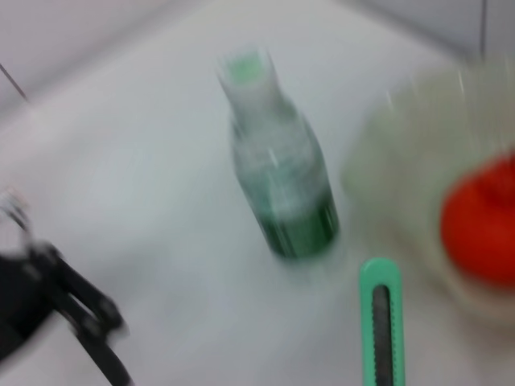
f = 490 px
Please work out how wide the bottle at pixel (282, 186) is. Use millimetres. Approximately 56 mm.
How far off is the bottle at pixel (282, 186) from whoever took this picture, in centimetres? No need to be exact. About 31 cm from the camera.
